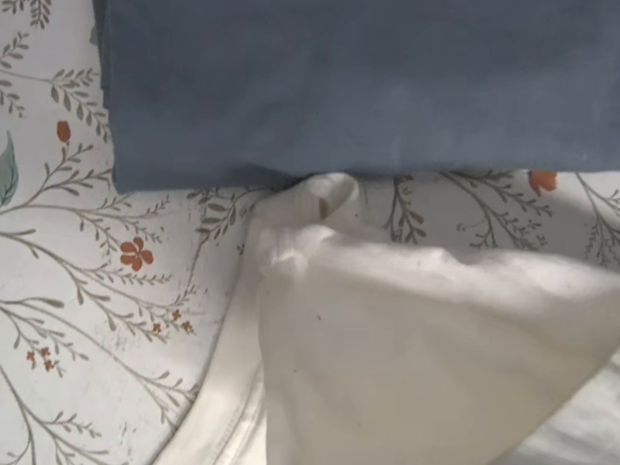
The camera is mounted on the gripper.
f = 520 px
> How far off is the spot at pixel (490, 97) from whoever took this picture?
24.9 cm.
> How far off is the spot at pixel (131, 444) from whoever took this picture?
21.3 cm.
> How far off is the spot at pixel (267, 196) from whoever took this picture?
24.4 cm.
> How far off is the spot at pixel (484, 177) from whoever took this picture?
27.6 cm.
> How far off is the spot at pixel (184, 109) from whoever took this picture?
21.6 cm.
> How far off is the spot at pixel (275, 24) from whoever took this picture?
23.2 cm.
